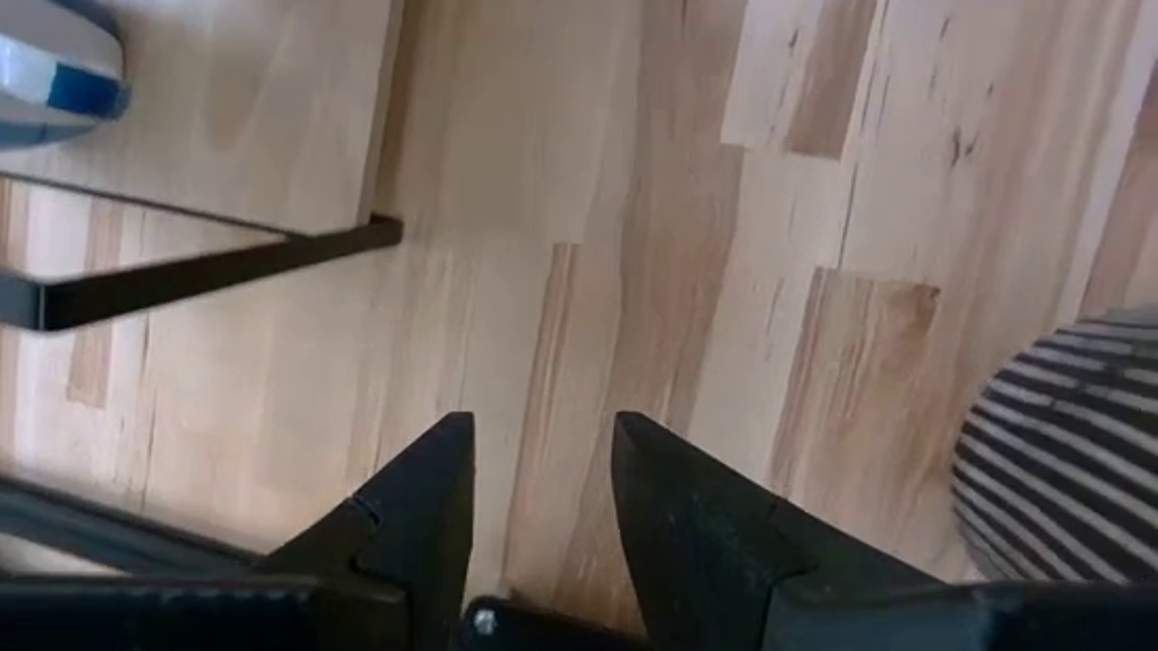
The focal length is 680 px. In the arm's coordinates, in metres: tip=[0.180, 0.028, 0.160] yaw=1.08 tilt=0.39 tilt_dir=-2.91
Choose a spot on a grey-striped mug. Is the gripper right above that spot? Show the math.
Grey-striped mug: at (1074, 446)
Spot straight below the gripper: (630, 348)
Gap right in the picture ≈ 0.126 m
Gap up in the picture ≈ -0.020 m
Picture right, in the arm's axes = (cos(yaw), sin(yaw)) = (cos(1.08), sin(1.08)) = (0.471, 0.882)
Picture up, in the arm's axes = (-sin(yaw), cos(yaw)) = (-0.882, 0.471)
Move = gap right · picture right + gap up · picture up = 0.126 · (0.471, 0.882) + (-0.020) · (-0.882, 0.471) = (0.077, 0.102) m
Goal = tip + move = (0.180, 0.028) + (0.077, 0.102) = (0.257, 0.130) m
Distance to move = √(0.077² + 0.102²) = 0.128 m
Lined up (within 0.02 m)? 0.128 ≥ 0.02, so no
